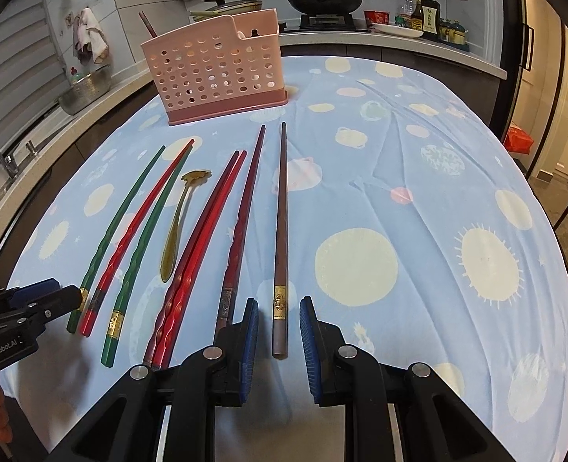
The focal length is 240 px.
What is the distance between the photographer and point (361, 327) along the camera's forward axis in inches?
4.59

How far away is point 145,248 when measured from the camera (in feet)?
0.554

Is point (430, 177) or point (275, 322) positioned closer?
point (275, 322)

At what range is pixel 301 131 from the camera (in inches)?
9.77

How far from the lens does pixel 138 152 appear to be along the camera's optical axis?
28.4 cm

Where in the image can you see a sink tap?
(10, 166)

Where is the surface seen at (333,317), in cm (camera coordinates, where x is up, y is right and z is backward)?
(-4.6, 2.7, -12.3)

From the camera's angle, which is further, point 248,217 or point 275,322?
point 248,217

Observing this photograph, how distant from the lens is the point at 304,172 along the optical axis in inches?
7.91

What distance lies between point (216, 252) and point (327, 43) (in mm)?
806

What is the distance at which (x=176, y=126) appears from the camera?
31.7cm

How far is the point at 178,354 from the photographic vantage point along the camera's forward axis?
11.6 centimetres

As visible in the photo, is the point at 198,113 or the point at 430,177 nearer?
the point at 430,177

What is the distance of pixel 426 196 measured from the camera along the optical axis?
0.170m

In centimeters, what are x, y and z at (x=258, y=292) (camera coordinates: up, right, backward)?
(-3.5, -1.5, -13.7)

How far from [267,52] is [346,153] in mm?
178

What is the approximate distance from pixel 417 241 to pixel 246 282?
11.5 centimetres

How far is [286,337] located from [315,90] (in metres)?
0.355
